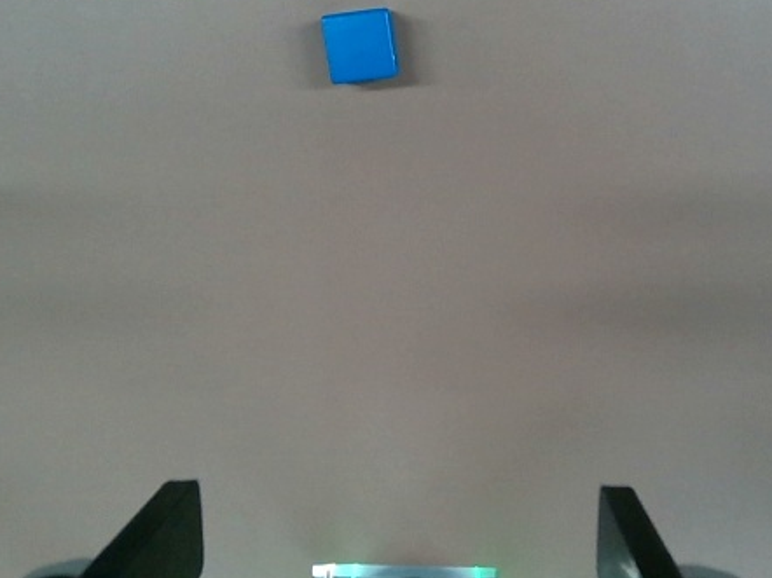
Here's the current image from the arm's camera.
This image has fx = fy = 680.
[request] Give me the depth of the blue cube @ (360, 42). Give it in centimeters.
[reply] 49.9 centimetres
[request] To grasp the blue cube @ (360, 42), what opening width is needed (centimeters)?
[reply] 5.1 centimetres
